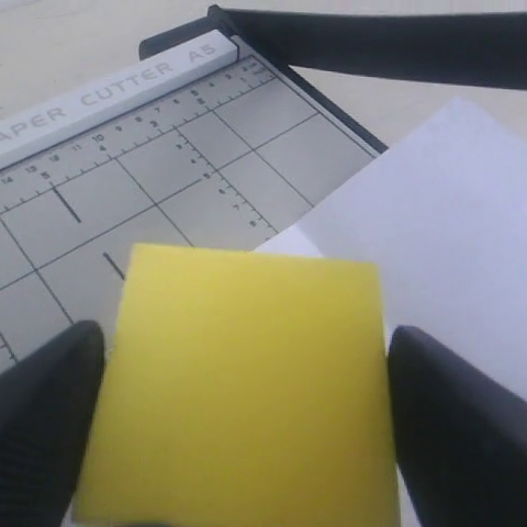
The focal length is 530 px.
Say the depth of the paper at (242, 416). (Unit: centimetres) Round it. -> 10 cm
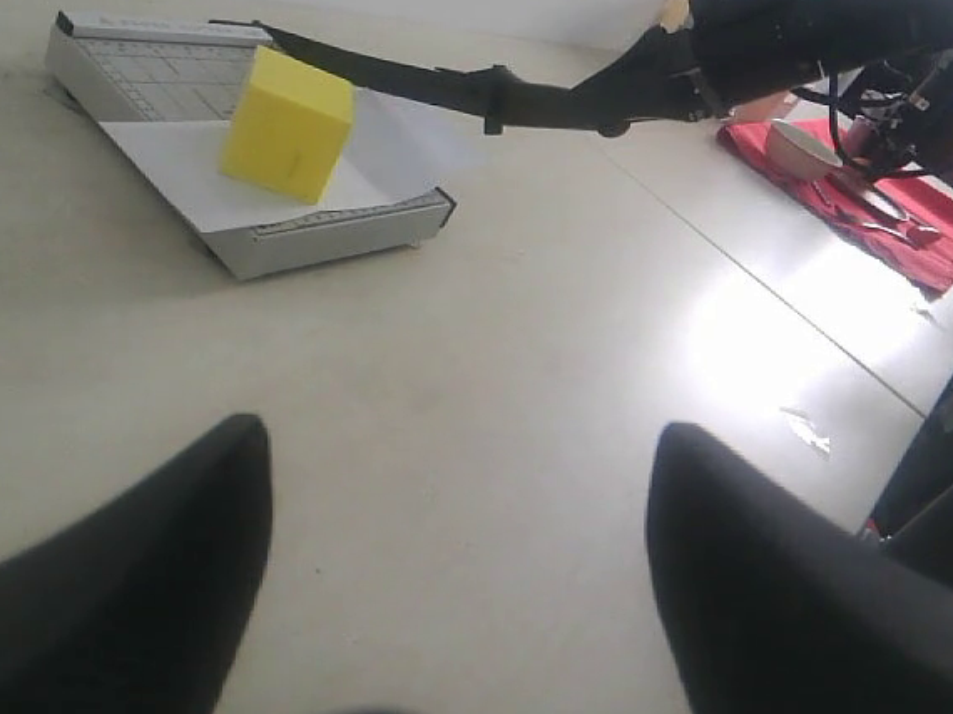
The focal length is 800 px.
Say the depth of the bright yellow matte cube at (293, 121). (Unit: centimetres) Round it. -> 46 cm
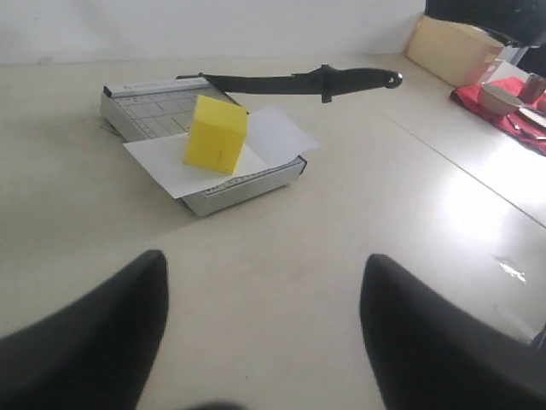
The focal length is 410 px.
Say the depth of the bright yellow matte cube at (218, 127). (Unit: centimetres) Round it. -> 45 cm
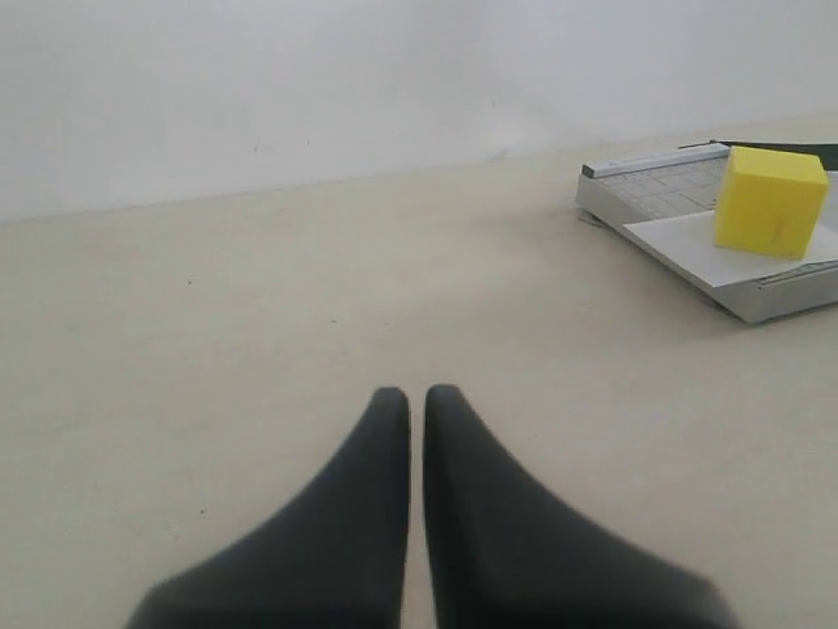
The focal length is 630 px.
Say the depth of the paper at (682, 239). (Unit: centimetres) Round it. -> 50 cm
